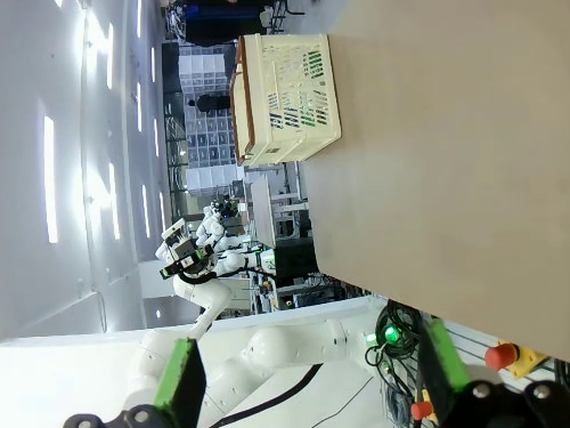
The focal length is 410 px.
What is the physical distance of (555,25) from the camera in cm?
28.9

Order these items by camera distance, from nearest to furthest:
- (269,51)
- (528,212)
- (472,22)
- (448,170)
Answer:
(528,212) → (472,22) → (448,170) → (269,51)

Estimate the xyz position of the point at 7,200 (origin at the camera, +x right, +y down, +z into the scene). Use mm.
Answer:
(-1793, -75, 2248)

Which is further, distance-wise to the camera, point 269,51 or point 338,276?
point 338,276

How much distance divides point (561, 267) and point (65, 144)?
374.7 centimetres

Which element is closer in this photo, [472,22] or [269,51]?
[472,22]

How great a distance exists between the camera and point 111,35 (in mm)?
4567

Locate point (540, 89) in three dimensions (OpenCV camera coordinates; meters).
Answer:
(0.243, -0.118, 0.329)

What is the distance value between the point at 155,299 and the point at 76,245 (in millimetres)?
2075

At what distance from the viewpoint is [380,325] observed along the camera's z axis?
99.7cm

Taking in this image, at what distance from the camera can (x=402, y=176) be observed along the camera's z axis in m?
0.647

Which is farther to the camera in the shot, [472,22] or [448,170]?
[448,170]

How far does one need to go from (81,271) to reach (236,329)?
7.024 feet

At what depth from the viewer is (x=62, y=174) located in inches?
124.68

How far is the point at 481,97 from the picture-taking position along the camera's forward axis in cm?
42.1

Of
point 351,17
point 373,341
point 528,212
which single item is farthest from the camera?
point 373,341

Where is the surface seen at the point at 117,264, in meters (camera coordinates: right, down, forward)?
(-1.836, 0.554, 4.269)

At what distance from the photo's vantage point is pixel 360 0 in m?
0.694

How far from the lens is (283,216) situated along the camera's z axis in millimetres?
3970

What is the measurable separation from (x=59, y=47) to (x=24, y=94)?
35.33 inches

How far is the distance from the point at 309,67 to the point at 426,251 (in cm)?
50.8

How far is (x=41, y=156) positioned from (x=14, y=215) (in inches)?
25.73

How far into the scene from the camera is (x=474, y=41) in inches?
16.23
